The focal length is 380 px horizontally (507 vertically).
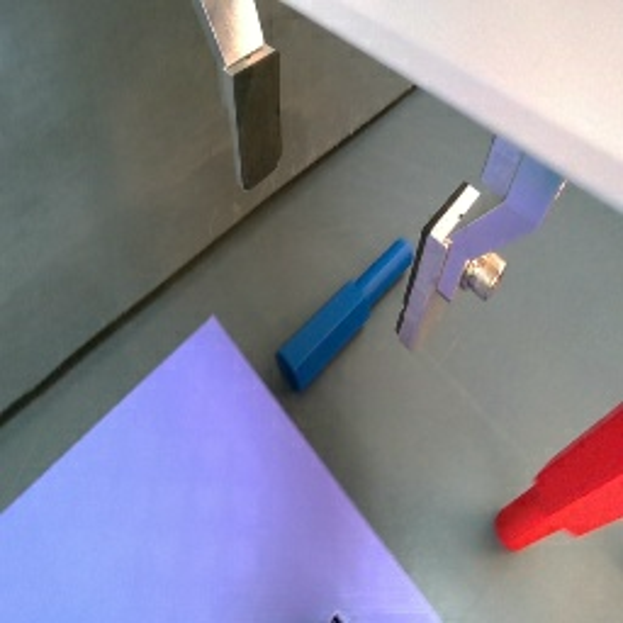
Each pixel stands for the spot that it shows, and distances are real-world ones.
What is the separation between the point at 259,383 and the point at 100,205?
131 mm

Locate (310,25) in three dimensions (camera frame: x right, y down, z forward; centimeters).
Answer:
(0.4, -15.7, 27.5)

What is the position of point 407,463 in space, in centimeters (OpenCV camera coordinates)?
(5.4, 5.8, 19.8)

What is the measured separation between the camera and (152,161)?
8.93 inches

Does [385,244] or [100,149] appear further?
[385,244]

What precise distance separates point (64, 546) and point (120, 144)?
0.528 feet

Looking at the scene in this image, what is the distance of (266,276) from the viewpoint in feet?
0.818

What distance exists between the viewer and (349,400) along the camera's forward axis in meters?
0.213

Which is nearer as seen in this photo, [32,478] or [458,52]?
[458,52]

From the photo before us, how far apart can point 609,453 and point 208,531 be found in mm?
130

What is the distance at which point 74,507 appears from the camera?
13.5 centimetres

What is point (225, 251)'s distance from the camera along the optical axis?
10.14 inches

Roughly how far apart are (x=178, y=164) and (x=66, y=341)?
3.97 inches

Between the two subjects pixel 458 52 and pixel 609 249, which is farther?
pixel 609 249

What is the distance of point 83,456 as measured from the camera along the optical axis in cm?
14.3

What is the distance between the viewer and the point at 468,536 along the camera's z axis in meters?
0.183

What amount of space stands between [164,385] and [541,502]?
154 millimetres

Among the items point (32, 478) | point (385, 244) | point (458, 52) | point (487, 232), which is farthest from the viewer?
point (385, 244)

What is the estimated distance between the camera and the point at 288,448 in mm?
145

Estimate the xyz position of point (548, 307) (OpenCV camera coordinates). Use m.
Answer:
(0.157, -0.003, 0.242)

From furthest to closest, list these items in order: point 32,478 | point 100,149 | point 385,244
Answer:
point 385,244
point 100,149
point 32,478

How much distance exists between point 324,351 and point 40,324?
0.154 meters

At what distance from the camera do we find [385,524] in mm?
185
